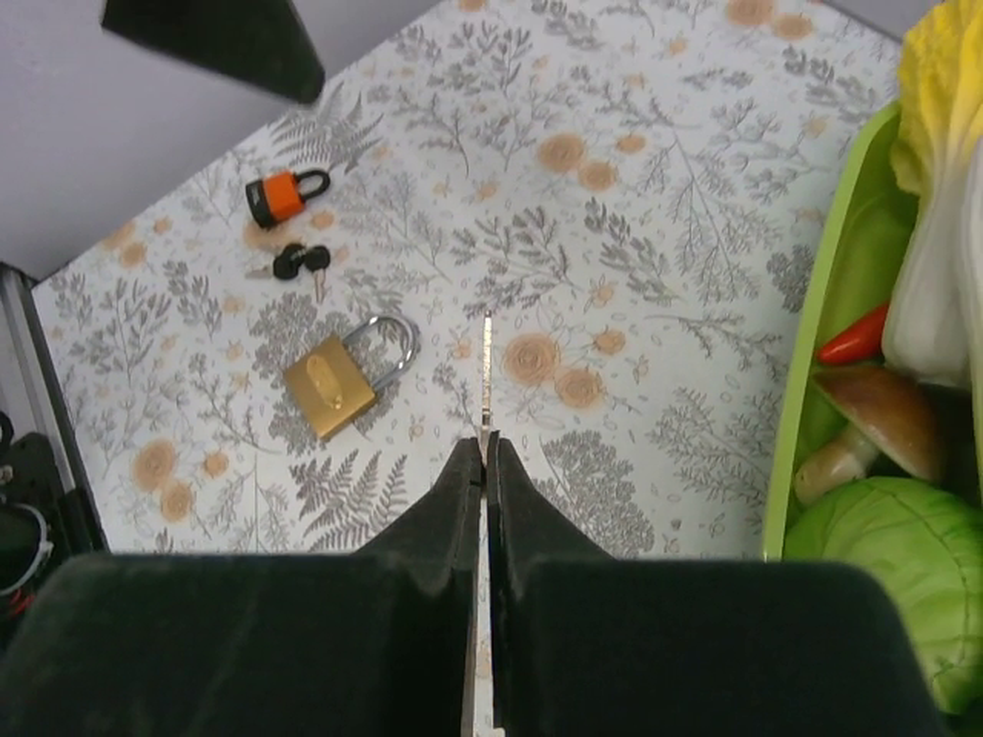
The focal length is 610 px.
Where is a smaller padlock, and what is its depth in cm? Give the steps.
Position in the image: (274, 198)
Opposite edges: (249, 208), (329, 182)
Span in pixels = √((329 − 249)² + (208 − 182)²) = 84 px
True span ≈ 7.2 cm
Depth = focal length × true span ÷ span in pixels = 610 × 7.2 ÷ 84 = 52.3 cm
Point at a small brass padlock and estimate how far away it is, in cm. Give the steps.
Position in the image: (329, 384)
Opposite edges: (301, 408), (413, 325)
Span in pixels = √((413 − 301)² + (408 − 325)²) = 139 px
True span ≈ 10.1 cm
Depth = focal length × true span ÷ span in pixels = 610 × 10.1 ÷ 139 = 44.3 cm
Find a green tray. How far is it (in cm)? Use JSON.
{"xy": [871, 215], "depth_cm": 39.1}
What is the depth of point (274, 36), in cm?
18.4
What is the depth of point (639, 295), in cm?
42.1
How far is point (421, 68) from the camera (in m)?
0.565
